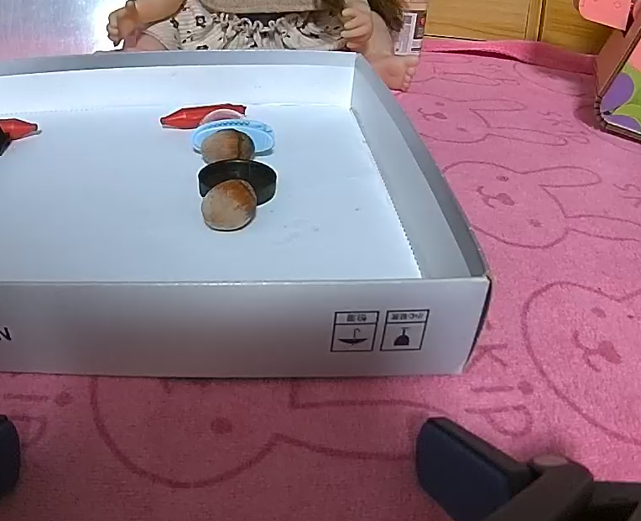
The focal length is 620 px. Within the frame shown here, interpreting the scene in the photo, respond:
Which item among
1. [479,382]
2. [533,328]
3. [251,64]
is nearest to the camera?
[479,382]

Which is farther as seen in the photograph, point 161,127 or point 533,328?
point 161,127

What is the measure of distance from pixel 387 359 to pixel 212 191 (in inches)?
4.04

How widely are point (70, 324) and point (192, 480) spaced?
5.3 cm

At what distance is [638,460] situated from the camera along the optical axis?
16.2 centimetres

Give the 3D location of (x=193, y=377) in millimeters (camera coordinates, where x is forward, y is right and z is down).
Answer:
(176, -36, 34)

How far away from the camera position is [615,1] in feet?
1.209

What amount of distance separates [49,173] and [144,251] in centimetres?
8.5

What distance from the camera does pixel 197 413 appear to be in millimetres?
166

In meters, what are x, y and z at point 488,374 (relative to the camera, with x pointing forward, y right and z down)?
(0.189, 0.053, 0.035)

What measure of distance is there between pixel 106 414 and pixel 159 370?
0.066ft

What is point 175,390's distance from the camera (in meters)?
0.172

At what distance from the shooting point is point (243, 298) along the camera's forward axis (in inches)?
6.27

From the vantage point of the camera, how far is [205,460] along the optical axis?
0.154 metres

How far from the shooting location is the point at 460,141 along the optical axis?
34.1 centimetres

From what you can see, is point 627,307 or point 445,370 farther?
point 627,307

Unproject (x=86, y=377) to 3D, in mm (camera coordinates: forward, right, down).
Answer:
(170, -67, 34)

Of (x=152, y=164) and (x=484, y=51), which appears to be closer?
(x=152, y=164)

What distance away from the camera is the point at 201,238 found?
23.5 cm

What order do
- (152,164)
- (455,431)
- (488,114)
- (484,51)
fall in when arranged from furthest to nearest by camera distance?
1. (484,51)
2. (488,114)
3. (152,164)
4. (455,431)

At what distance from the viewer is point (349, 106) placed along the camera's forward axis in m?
0.360

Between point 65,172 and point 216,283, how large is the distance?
0.509ft

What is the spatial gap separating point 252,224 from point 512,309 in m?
0.105
